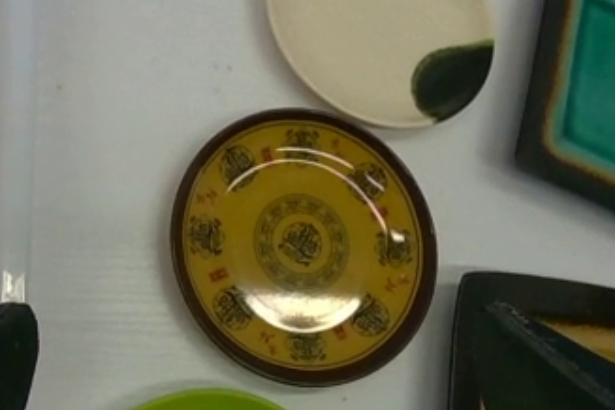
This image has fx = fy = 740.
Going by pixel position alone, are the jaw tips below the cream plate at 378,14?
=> Yes.
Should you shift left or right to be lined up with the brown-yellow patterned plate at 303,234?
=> Right.
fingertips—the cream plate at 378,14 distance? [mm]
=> 342 millimetres.
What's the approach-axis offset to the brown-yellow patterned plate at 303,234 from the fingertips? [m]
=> 0.172 metres.
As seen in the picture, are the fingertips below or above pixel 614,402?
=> Above.
